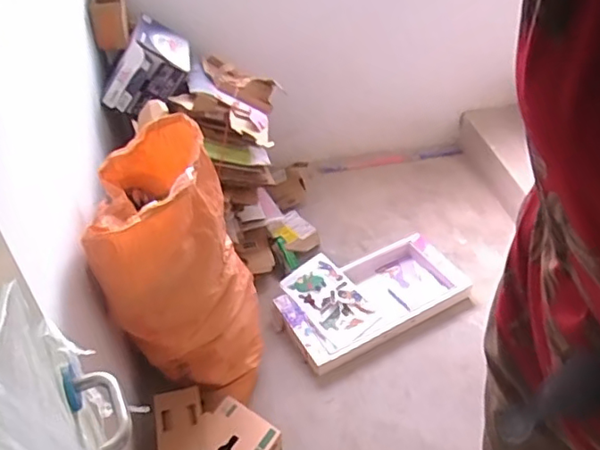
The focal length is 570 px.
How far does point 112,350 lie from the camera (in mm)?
1539

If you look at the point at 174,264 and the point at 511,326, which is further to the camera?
the point at 174,264

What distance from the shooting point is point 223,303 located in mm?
1589

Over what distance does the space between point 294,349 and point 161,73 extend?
1073 mm

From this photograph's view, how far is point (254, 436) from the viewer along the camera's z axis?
1.61 m

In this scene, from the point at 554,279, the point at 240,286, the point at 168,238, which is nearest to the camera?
the point at 554,279

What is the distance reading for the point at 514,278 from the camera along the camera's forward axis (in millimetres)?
521

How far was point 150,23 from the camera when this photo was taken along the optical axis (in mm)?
2109

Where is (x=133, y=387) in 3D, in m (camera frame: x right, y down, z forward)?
(-0.475, 0.462, 1.620)

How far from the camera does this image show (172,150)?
1511mm

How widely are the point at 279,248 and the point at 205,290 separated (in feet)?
2.74

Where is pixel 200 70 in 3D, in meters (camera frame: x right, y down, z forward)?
(-0.374, -0.578, 2.138)

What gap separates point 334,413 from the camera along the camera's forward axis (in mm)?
1834

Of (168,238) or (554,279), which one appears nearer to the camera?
(554,279)

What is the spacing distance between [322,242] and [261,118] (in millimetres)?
635

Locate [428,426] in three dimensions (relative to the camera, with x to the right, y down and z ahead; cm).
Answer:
(39.9, 62.9, 179.6)

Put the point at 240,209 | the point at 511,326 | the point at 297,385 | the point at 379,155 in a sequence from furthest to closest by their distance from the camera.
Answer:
the point at 379,155
the point at 240,209
the point at 297,385
the point at 511,326

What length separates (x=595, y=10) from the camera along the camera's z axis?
196mm

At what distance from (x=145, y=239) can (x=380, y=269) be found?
3.858 ft

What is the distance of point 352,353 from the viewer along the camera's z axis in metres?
1.98

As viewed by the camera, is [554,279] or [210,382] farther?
[210,382]

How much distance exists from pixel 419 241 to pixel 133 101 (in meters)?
1.23

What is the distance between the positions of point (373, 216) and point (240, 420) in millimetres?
1172
